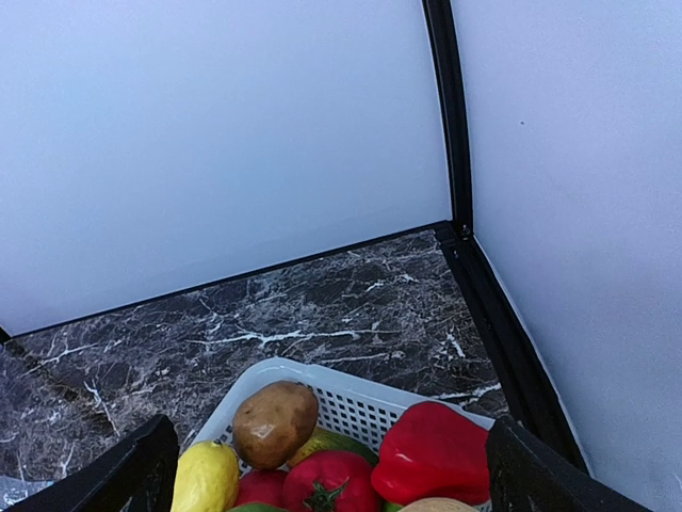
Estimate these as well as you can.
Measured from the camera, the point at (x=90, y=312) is 69 cm away.
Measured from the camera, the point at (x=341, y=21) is 41 cm away.
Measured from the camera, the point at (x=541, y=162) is 31 cm away.
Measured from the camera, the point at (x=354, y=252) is 59 cm away.
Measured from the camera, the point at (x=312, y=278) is 57 cm away.
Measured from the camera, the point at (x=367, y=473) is 24 cm away.
